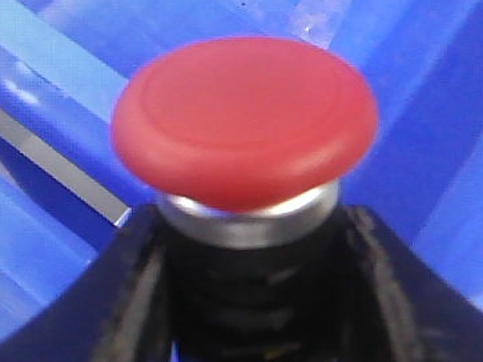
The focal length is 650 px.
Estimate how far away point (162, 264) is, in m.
0.105
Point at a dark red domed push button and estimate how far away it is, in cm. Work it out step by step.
Pixel: (234, 124)
Edges: (112, 124), (375, 124)
Span in the image = 375 - 112 = 263 px
True span ≈ 3.8 cm
Depth = focal length · true span / span in the image = 650 · 3.8 / 263 = 9.4 cm
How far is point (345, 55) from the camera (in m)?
0.416
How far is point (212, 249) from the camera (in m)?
0.098
